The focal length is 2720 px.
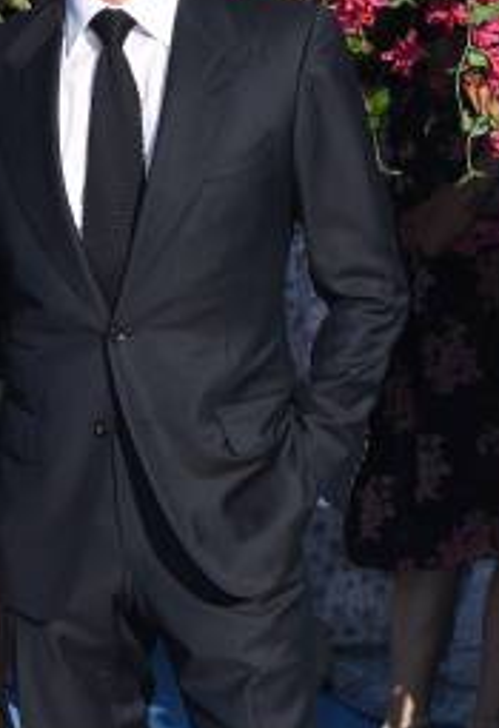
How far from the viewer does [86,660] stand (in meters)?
3.76

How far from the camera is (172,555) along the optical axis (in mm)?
3673

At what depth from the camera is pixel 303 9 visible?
3720 mm

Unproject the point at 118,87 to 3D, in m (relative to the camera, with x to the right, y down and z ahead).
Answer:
(-0.18, -0.37, 3.67)

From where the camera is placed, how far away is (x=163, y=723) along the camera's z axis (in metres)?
6.95

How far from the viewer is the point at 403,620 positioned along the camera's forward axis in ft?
19.8

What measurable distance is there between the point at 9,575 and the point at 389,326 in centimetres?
63

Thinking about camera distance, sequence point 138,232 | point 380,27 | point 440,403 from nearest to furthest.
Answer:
point 138,232 → point 380,27 → point 440,403

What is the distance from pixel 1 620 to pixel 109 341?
0.53 meters

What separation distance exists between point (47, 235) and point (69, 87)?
8.4 inches

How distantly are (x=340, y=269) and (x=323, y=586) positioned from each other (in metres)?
3.87

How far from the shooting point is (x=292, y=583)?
3748mm

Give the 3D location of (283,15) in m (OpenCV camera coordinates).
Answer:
(0.05, -0.47, 3.70)

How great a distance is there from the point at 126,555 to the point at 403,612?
2433 millimetres

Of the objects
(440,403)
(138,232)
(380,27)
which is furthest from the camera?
(440,403)

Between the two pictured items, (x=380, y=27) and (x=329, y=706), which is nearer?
(x=380, y=27)

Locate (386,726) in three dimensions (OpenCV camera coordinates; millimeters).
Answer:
(312, 823, 6159)

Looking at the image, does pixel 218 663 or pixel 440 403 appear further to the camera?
pixel 440 403

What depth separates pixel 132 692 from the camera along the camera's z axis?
3819 millimetres

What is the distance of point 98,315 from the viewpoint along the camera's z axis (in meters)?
3.65

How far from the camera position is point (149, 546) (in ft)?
12.1

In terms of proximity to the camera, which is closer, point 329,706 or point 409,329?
point 409,329

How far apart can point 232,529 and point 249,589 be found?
0.28ft
